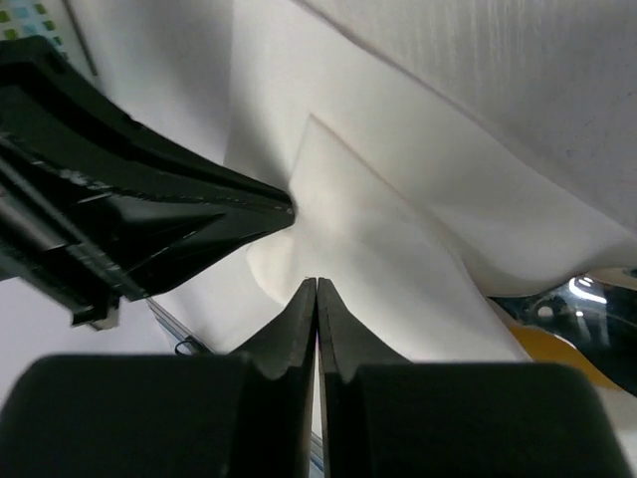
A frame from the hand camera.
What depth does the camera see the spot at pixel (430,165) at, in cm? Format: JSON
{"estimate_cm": 14.4}
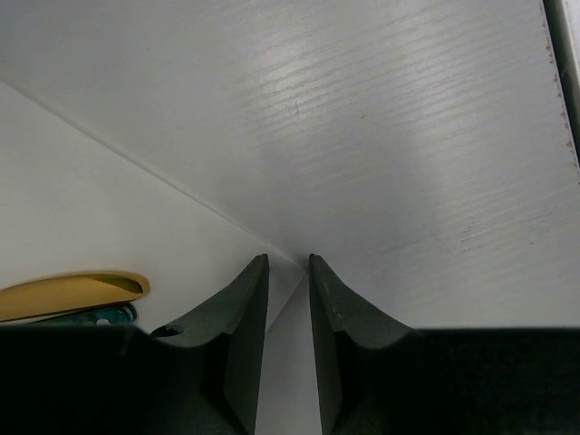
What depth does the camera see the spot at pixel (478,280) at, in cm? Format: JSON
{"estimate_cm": 14.6}
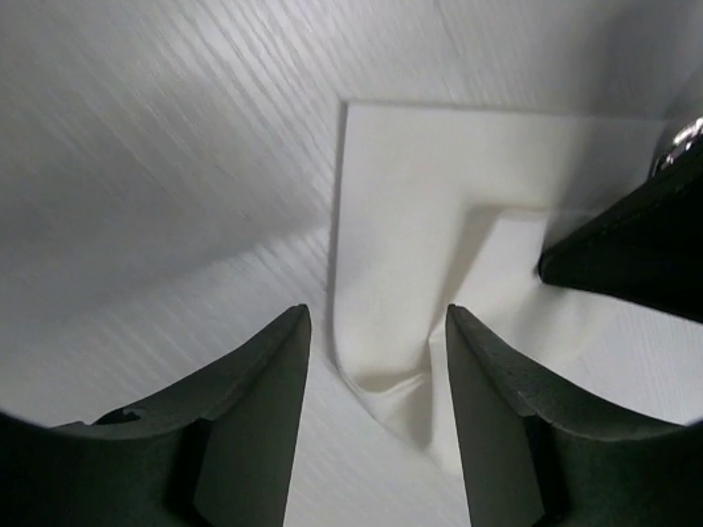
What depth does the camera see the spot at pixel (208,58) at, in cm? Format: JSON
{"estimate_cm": 15.2}
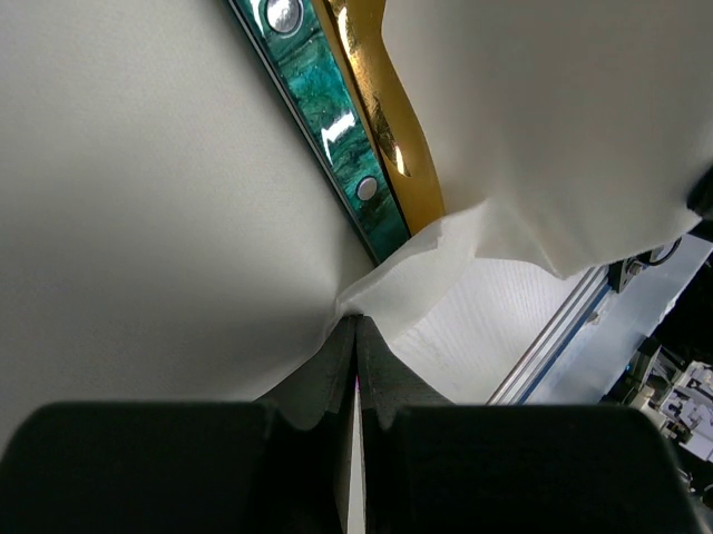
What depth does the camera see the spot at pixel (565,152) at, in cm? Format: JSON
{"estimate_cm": 11.3}
